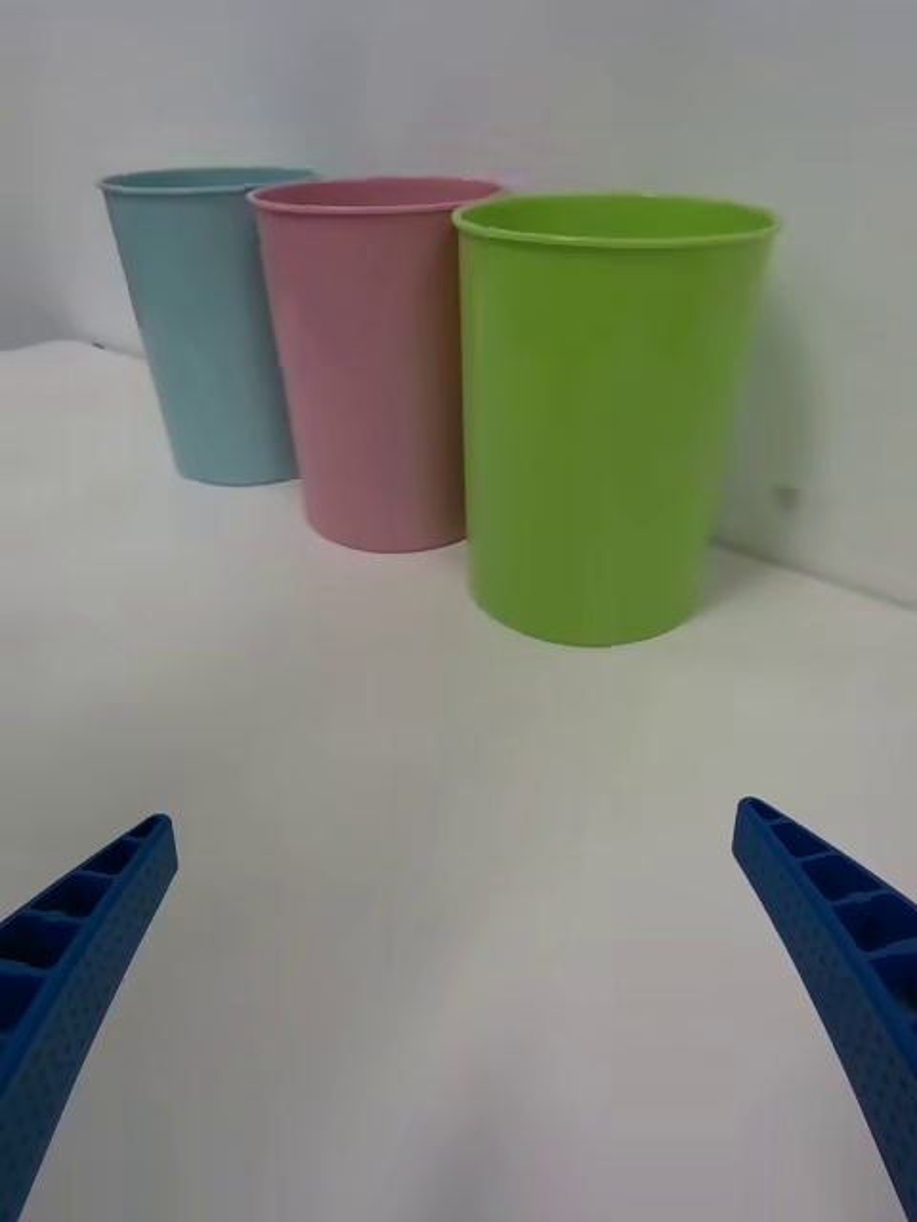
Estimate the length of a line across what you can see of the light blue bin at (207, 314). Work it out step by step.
Physical size ≈ 26.4 cm
Opposite edges: (207, 168), (207, 484)
Size in pixels = 484 - 168 = 316 px
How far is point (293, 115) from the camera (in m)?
0.596
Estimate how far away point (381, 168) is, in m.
0.569
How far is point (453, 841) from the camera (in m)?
0.334
